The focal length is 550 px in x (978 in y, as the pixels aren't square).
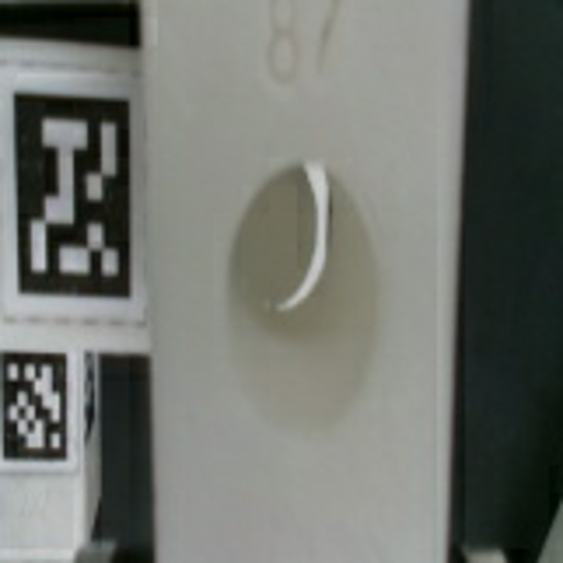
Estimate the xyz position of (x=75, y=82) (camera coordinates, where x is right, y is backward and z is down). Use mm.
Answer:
(-36, -94, -19)

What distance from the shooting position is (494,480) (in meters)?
0.214

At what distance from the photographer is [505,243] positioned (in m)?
0.204

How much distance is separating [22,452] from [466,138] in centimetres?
15.6

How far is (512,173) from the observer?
0.201 meters

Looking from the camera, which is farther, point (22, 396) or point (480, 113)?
point (480, 113)

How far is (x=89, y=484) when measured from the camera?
0.167 m

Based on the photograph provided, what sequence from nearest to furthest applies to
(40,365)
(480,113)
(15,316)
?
1. (15,316)
2. (40,365)
3. (480,113)

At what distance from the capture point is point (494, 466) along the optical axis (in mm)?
213

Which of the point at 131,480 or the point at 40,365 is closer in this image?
the point at 40,365

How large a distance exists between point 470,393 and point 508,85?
0.063 m

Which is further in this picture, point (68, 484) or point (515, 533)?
point (515, 533)

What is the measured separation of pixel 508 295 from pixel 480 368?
0.70 inches

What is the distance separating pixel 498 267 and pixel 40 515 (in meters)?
0.160

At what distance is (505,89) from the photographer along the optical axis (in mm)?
198

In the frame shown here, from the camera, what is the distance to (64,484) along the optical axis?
15.4 centimetres

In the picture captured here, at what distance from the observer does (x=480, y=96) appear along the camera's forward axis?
198 millimetres

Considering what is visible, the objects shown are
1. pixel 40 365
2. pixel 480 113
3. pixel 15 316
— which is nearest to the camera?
pixel 15 316

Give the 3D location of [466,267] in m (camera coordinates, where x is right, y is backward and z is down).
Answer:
(0.067, -0.205, -0.003)

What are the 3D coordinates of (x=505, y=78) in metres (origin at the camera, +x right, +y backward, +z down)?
(0.077, -0.197, -0.039)

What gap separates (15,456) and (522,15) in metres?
0.181

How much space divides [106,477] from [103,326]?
0.377 ft

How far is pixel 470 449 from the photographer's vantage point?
212 mm
